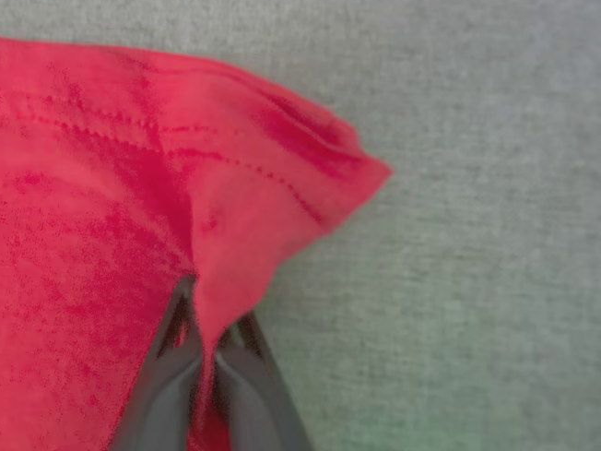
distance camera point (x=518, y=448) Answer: 0.110 metres
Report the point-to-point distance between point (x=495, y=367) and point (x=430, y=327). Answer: 0.017 metres
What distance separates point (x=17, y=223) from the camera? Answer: 0.117 metres
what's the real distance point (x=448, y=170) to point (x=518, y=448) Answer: 0.067 metres
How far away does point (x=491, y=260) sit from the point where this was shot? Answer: 0.120 metres
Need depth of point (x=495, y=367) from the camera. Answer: 0.114 metres
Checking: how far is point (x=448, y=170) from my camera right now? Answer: 0.124 metres
